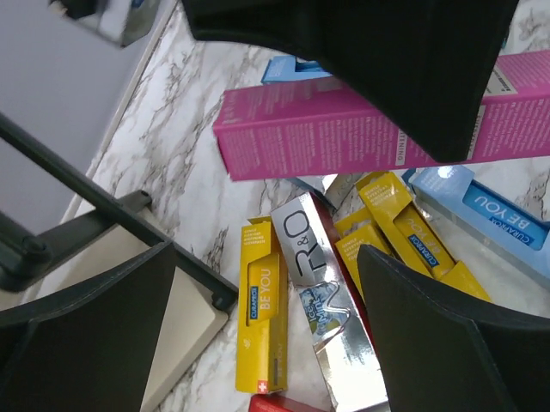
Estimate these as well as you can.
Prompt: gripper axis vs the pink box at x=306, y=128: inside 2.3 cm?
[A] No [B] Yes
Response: [A]

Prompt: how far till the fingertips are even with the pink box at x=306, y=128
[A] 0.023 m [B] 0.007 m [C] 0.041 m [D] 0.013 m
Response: [C]

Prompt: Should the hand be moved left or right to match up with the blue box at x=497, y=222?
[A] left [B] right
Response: [B]

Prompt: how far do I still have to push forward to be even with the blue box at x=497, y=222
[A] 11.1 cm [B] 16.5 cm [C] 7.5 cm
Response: [C]

